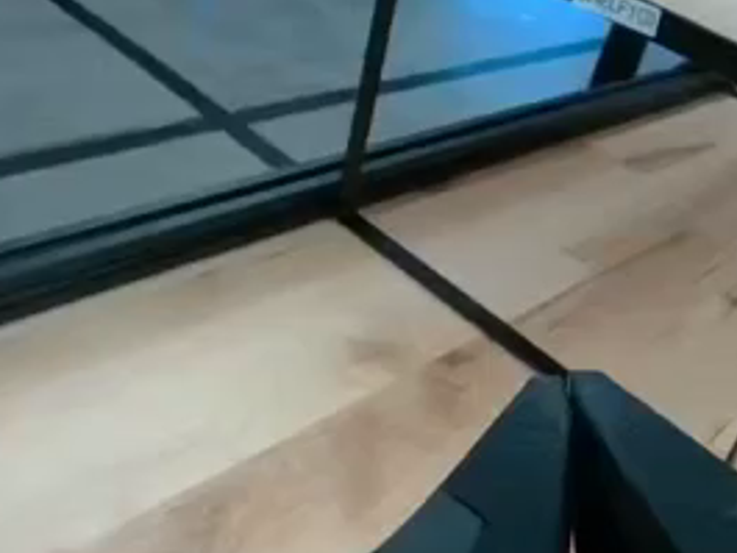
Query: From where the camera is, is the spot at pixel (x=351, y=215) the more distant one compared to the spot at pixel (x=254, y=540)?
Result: Yep.
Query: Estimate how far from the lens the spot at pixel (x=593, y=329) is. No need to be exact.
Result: Looks like 373 millimeters.
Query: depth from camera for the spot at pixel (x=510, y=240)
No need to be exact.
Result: Somewhere near 421 millimeters.
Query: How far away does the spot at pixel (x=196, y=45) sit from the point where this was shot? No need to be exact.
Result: The camera is 2617 millimeters from the spot at pixel (x=196, y=45).
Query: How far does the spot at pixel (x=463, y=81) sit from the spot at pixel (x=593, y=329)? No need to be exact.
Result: About 2488 millimeters.
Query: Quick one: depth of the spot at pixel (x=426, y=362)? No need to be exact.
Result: Depth: 337 millimeters.
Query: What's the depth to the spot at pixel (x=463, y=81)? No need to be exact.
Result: Roughly 2773 millimeters from the viewpoint.
